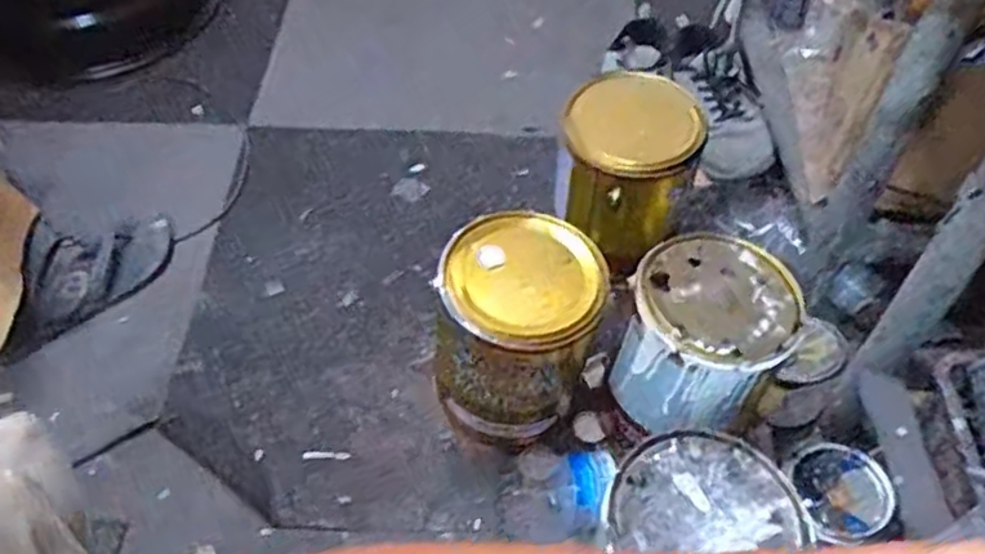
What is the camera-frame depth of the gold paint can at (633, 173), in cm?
100.3
